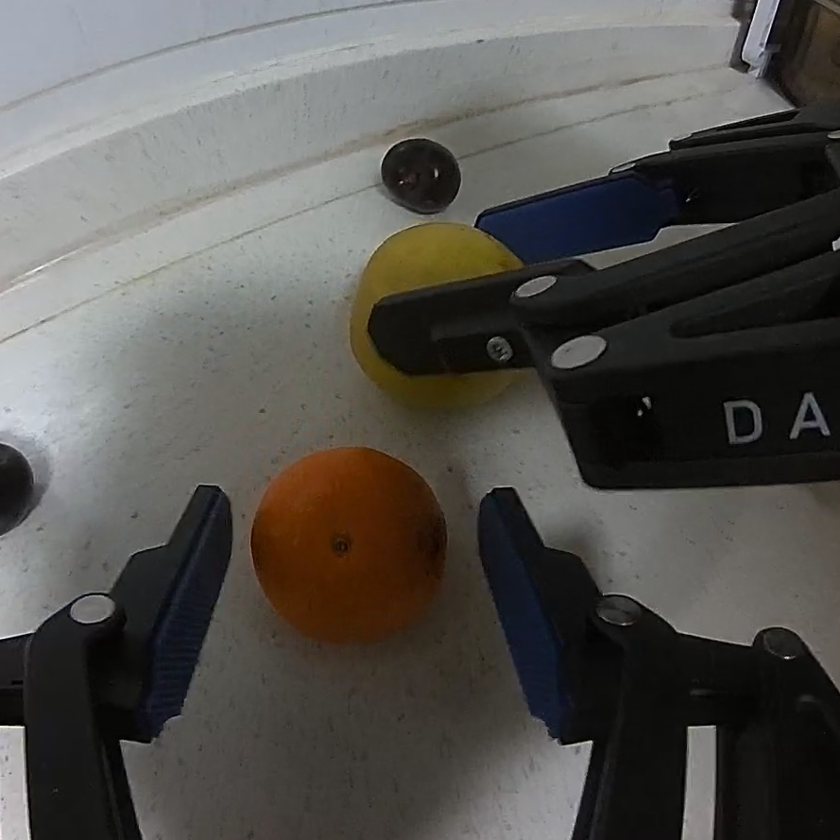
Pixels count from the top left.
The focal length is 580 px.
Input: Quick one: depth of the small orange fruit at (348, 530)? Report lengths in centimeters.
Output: approx. 10.5cm
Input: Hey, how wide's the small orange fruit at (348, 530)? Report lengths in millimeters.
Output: approx. 39mm
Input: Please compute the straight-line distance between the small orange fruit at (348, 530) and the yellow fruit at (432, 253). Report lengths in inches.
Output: approx. 2.7in
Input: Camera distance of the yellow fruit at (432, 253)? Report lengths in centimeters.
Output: approx. 13.7cm
